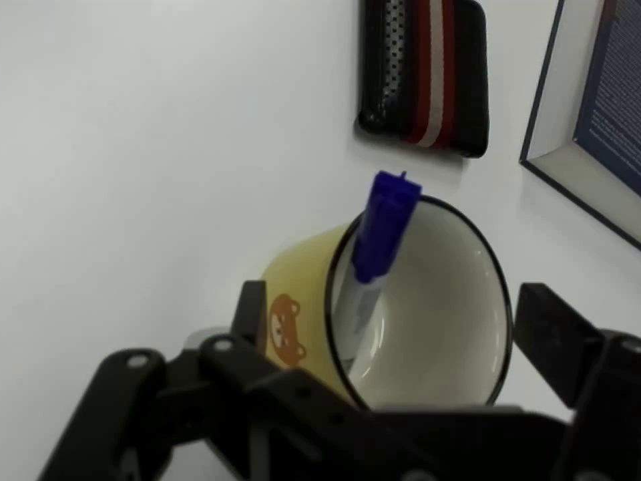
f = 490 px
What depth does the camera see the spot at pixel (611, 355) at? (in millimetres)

114 mm

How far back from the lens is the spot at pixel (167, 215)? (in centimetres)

23.7 cm

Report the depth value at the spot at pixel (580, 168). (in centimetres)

34.6 cm

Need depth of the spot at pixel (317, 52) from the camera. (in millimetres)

291 mm

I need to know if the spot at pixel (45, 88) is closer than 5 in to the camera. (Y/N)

N

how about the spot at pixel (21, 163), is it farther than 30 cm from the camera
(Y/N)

N

